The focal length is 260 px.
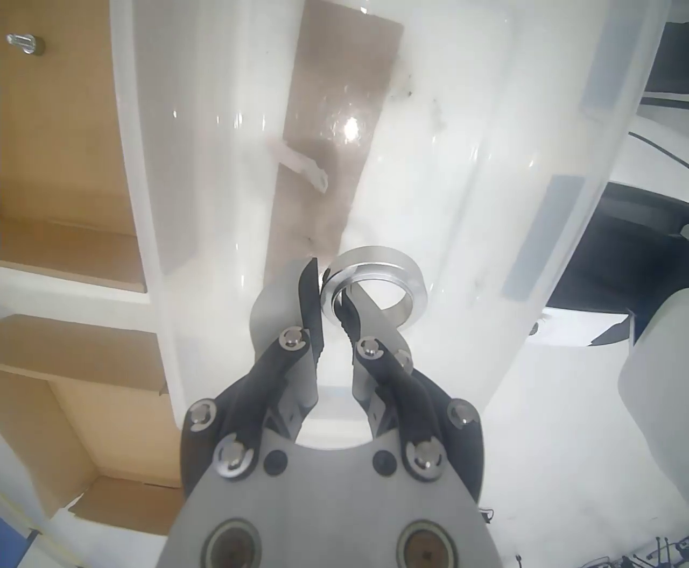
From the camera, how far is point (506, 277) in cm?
22.3

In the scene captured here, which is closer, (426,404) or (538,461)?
(426,404)

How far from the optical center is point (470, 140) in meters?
0.179

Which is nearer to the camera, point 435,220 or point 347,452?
point 347,452

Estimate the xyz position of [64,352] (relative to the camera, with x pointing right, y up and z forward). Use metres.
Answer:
(-0.235, -0.060, 0.210)

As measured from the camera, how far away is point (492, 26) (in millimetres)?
148

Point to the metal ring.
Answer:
(410, 300)

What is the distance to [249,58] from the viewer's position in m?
0.160

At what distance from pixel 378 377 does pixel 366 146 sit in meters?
0.163

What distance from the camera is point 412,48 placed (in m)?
0.156

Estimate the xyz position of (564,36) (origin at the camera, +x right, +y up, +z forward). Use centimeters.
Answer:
(15.3, 16.3, 14.7)

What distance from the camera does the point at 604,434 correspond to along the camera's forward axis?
3.983ft

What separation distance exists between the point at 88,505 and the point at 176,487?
0.126 metres

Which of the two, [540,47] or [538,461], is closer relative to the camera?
[540,47]

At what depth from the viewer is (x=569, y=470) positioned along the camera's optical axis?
134.7cm

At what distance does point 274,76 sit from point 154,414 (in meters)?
0.375

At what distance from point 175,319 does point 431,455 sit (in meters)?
0.259

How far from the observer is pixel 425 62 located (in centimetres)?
15.9
